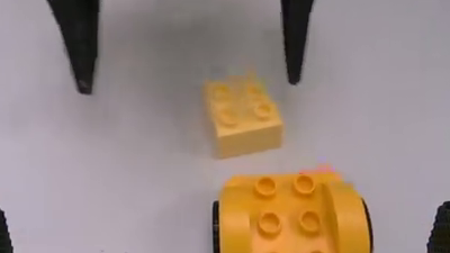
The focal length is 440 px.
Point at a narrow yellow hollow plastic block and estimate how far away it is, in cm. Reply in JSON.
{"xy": [245, 117], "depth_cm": 21.7}
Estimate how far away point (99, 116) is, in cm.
24.3
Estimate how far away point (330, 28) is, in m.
0.288
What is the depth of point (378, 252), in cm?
18.6
